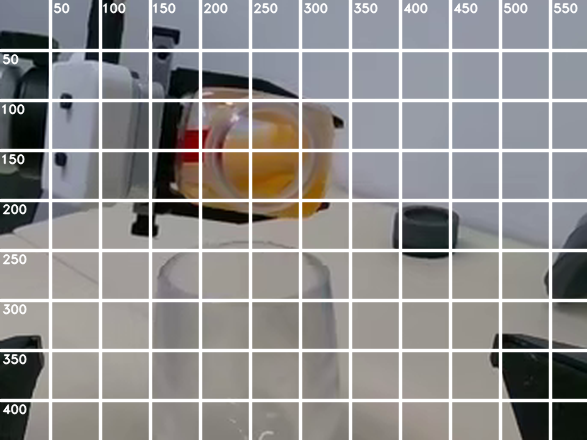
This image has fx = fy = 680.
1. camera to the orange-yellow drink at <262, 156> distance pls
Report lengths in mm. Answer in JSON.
{"result_mm": 252}
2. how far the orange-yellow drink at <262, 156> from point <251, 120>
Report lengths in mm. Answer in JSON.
{"result_mm": 14}
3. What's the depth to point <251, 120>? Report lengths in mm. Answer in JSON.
{"result_mm": 251}
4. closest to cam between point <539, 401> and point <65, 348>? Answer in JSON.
{"result": "point <539, 401>"}
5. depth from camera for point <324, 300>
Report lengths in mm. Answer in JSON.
{"result_mm": 215}
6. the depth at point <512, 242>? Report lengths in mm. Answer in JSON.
{"result_mm": 694}
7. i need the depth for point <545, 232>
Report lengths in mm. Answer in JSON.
{"result_mm": 687}
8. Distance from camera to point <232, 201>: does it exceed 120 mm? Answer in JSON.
{"result": true}
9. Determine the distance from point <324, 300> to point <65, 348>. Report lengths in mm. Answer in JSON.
{"result_mm": 328}
